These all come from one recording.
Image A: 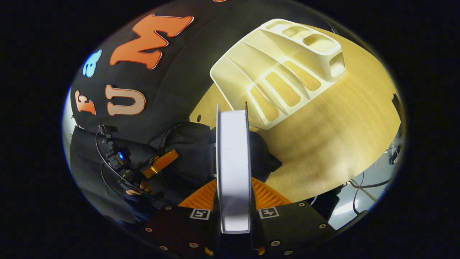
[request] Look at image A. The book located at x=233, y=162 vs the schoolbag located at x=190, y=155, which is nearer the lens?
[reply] the book
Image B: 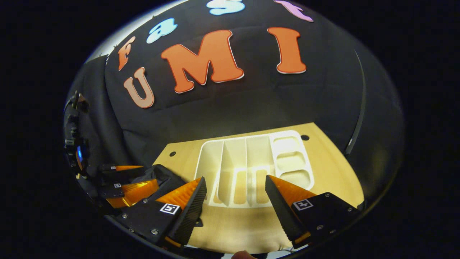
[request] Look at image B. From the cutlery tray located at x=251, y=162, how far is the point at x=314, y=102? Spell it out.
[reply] fifty centimetres
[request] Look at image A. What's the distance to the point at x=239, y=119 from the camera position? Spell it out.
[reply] thirteen centimetres
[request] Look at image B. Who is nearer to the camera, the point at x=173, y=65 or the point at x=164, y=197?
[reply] the point at x=164, y=197
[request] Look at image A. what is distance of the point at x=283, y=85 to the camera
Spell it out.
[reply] thirty-two centimetres
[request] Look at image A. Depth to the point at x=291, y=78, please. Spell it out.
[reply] thirty centimetres
